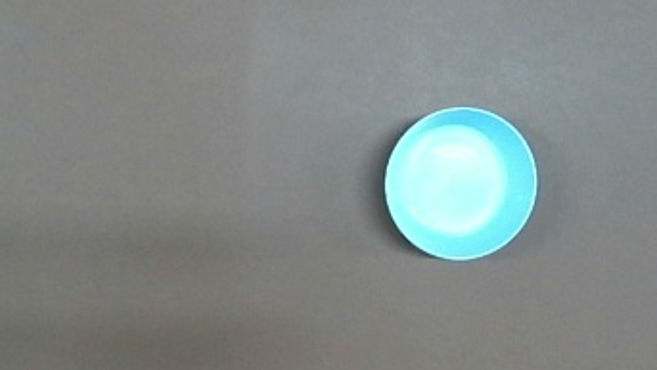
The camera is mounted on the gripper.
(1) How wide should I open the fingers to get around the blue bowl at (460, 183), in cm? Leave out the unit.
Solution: 12.5
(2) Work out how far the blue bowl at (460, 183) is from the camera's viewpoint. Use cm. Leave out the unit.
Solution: 62.5
